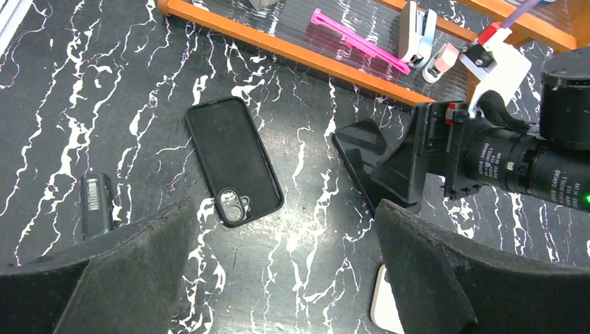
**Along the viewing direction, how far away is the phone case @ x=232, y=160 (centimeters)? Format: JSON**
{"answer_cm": 35.5}

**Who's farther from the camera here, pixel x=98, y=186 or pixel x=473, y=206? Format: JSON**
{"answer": "pixel x=473, y=206"}

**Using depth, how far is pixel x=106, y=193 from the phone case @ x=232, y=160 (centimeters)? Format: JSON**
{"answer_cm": 13.5}

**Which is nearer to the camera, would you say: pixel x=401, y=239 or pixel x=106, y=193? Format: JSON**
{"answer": "pixel x=401, y=239"}

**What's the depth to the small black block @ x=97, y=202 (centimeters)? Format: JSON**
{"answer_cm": 30.0}

